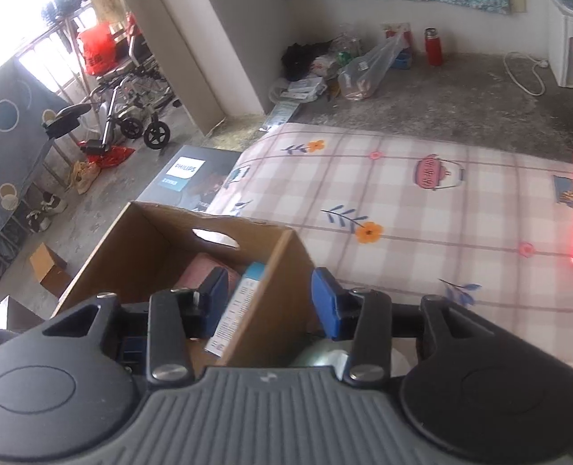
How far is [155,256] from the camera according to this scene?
0.52 meters

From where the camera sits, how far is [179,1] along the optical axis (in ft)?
3.92

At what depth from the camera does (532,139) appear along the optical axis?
95.9 centimetres

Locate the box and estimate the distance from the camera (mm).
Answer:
[157, 233], 511 mm

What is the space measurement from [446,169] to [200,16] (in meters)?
1.33

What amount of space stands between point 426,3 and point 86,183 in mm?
2258

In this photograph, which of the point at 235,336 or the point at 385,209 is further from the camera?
the point at 385,209

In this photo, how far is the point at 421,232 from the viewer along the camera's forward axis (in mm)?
420

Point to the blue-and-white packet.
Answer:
[242,304]

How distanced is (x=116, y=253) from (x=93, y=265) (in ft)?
0.14

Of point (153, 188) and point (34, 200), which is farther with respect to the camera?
point (34, 200)

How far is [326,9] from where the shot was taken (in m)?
1.51

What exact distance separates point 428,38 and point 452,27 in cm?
16.6

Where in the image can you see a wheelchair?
[130, 103]

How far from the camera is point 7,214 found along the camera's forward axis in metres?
1.70

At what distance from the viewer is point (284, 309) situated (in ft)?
1.12

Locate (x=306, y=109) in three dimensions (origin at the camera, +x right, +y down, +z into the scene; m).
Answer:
(0.101, -0.594, 1.549)

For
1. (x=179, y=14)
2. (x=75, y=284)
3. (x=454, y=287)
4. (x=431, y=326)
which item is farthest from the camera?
(x=179, y=14)

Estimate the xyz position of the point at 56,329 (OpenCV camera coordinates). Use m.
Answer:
(-0.055, 0.026, 0.066)

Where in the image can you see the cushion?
(197,273)

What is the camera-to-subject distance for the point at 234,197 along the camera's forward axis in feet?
1.98
